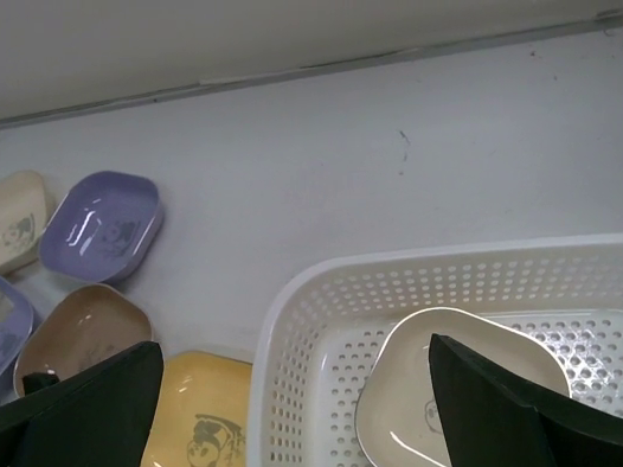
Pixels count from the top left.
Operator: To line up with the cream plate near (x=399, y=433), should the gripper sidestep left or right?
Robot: Right
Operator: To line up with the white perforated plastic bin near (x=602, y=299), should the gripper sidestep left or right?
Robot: Right
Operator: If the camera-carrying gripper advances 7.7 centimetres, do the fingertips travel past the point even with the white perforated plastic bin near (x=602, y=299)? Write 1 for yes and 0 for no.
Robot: 0
